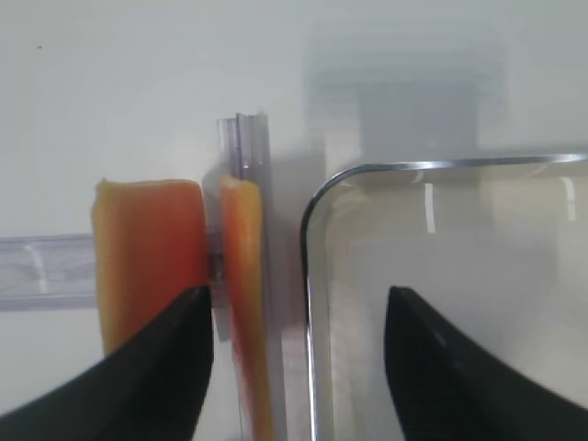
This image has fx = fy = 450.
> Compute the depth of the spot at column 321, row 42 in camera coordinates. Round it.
Around 19 cm.
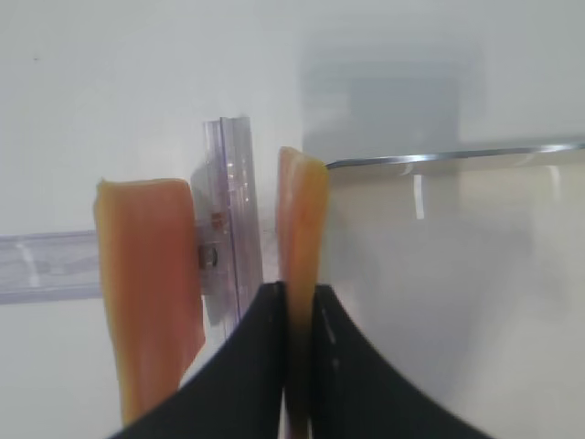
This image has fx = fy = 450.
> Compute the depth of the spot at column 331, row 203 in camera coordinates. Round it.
Around 22 cm.
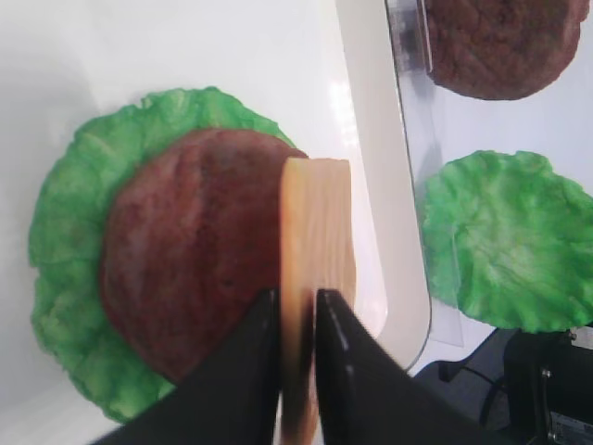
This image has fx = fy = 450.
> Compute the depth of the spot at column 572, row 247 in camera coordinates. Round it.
Around 26 cm.
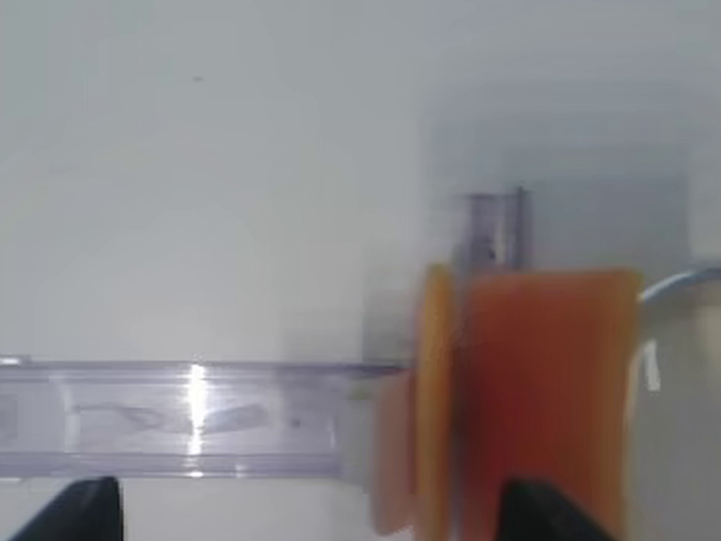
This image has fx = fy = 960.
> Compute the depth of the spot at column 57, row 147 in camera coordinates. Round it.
Around 29 cm.
